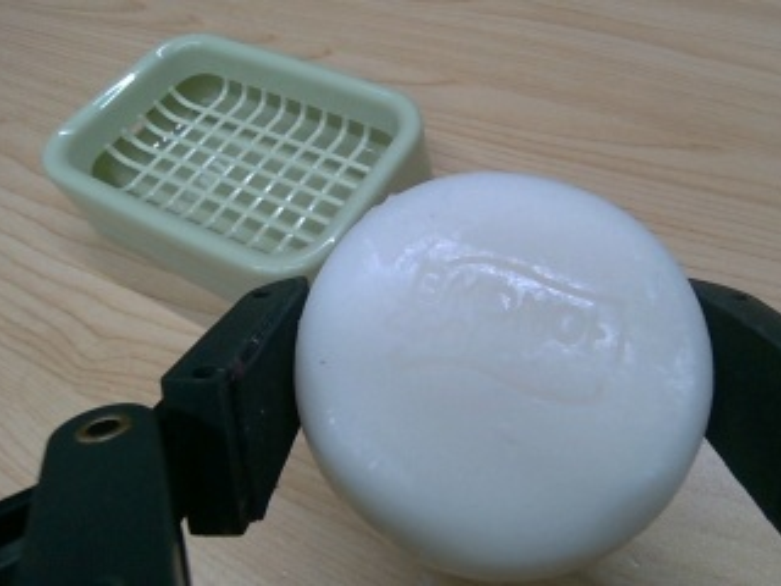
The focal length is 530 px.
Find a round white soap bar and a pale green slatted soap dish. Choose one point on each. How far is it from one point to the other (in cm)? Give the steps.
Round white soap bar: at (503, 365), depth ≈ 7.4 cm
Pale green slatted soap dish: at (237, 150), depth ≈ 20.5 cm
Difference across the image ≈ 11.1 cm
Depth difference = 20.5 − 7.4 = 13.1 cm
Distance = √(difference across the image² + depth difference²) = √(11.1² + 13.1²) = 17.2 cm
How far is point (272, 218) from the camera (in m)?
0.183
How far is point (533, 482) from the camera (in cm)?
6.9
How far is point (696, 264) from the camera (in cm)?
18.4
